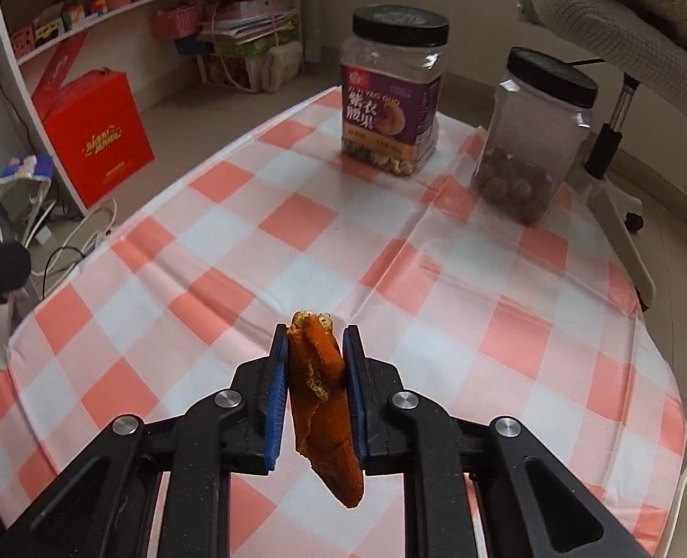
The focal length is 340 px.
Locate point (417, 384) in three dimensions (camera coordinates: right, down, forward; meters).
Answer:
(0.052, 0.074, 0.223)

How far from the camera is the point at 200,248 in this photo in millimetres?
287

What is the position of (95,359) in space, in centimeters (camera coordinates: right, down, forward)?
(-20.3, 7.2, 21.8)

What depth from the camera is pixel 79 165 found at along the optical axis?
2.011ft

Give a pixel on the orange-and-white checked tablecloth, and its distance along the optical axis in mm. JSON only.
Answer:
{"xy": [509, 279], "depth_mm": 271}

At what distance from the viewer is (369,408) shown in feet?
0.266

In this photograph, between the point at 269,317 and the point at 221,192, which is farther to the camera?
the point at 221,192

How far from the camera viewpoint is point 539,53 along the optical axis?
0.237 meters

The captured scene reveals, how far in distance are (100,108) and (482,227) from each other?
85.9 centimetres

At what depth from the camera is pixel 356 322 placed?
0.248 meters

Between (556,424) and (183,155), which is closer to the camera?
(556,424)

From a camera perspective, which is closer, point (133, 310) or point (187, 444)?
point (187, 444)

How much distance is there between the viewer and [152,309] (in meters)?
0.248

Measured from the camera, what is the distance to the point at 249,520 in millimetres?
165

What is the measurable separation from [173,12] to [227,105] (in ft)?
1.402

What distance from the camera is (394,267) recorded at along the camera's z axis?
0.904 ft

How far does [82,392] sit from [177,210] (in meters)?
0.206

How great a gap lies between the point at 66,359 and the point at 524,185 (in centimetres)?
45.7
